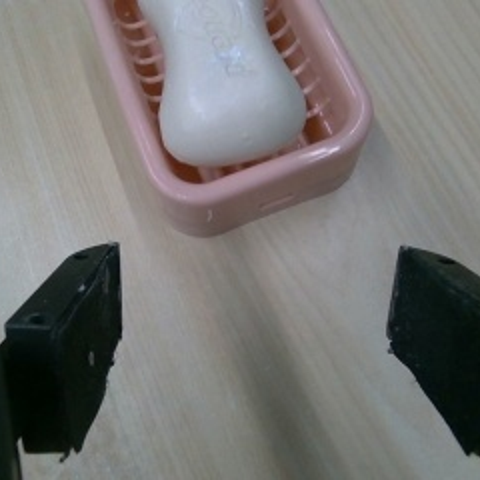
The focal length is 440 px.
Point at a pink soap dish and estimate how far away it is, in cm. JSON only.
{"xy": [215, 199], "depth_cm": 15.0}
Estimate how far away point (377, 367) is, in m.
0.161
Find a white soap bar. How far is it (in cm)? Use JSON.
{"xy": [233, 103], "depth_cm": 14.1}
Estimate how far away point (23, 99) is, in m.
0.198
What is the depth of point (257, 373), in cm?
16.3
